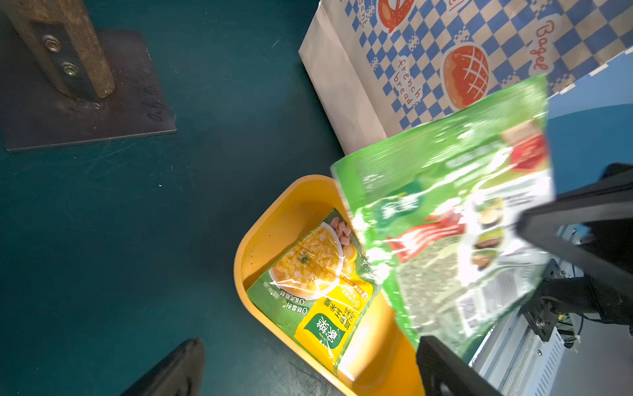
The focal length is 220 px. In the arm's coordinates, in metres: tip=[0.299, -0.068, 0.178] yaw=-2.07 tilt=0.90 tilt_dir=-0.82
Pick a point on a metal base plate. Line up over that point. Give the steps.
Metal base plate: pixel (71, 127)
Going straight down, the gripper lands at: (264, 316)
Error right in the picture ≈ -0.201 m
Error up in the picture ≈ 0.166 m
Picture right, in the arm's axes = (cos(yaw), sin(yaw)) = (cos(-2.07), sin(-2.07)) = (-0.479, -0.878)
Picture up, in the arm's axes = (-sin(yaw), cos(yaw)) = (0.878, -0.479)
Move = error right × picture right + error up × picture up = -0.201 × (-0.479, -0.878) + 0.166 × (0.878, -0.479) = (0.242, 0.097) m
Goal = tip + move = (0.299, -0.068) + (0.242, 0.097) = (0.541, 0.029) m
Length of the move = √(0.242² + 0.097²) = 0.261 m
Lined up to begin with (within 0.02 m)? 0.261 ≥ 0.02, so no
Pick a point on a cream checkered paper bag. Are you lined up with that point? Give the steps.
Cream checkered paper bag: pixel (403, 61)
Going straight down, the gripper lands at: (264, 316)
Error right in the picture ≈ 0.124 m
Error up in the picture ≈ 0.253 m
Picture right, in the arm's axes = (cos(yaw), sin(yaw)) = (cos(-2.07), sin(-2.07)) = (-0.479, -0.878)
Picture up, in the arm's axes = (-sin(yaw), cos(yaw)) = (0.878, -0.479)
Move = error right × picture right + error up × picture up = 0.124 × (-0.479, -0.878) + 0.253 × (0.878, -0.479) = (0.163, -0.230) m
Goal = tip + move = (0.299, -0.068) + (0.163, -0.230) = (0.462, -0.298) m
Length of the move = √(0.163² + (-0.230)²) = 0.282 m
Lined up (within 0.02 m)? 0.282 ≥ 0.02, so no
